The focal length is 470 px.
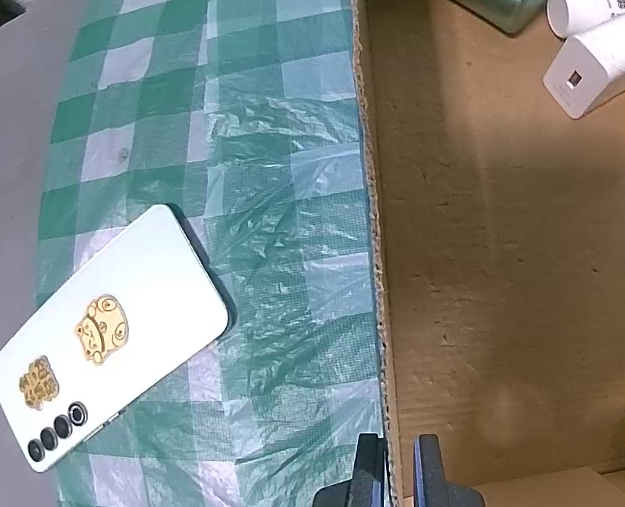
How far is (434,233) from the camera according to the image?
206 mm

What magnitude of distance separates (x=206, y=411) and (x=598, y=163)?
0.229 meters

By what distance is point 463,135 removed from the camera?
0.212 m

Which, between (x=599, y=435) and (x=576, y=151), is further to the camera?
(x=576, y=151)

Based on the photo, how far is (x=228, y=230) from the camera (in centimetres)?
22.4

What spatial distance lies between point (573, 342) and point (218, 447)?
0.176 meters

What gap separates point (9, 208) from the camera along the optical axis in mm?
254

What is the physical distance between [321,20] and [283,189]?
0.335 feet

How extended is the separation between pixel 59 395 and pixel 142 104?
16.6 centimetres

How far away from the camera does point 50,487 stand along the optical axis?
0.219 m

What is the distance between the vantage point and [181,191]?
0.232 meters

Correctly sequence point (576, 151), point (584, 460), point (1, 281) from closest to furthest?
1. point (584, 460)
2. point (576, 151)
3. point (1, 281)

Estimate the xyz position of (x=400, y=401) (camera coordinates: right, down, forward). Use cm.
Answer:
(3.8, 6.5, 19.5)

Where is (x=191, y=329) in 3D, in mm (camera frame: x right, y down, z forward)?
(-58, 34, 214)

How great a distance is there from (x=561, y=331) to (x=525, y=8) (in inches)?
6.34

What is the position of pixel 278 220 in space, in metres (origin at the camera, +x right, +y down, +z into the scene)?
(-0.016, -0.016, 0.221)

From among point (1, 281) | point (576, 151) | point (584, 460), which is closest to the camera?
point (584, 460)

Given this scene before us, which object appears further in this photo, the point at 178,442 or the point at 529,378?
the point at 178,442

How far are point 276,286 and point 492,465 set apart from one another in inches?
5.13

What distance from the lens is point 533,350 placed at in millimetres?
189

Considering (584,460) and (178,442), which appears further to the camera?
(178,442)

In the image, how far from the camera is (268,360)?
21.0 cm

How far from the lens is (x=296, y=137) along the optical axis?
0.744 feet
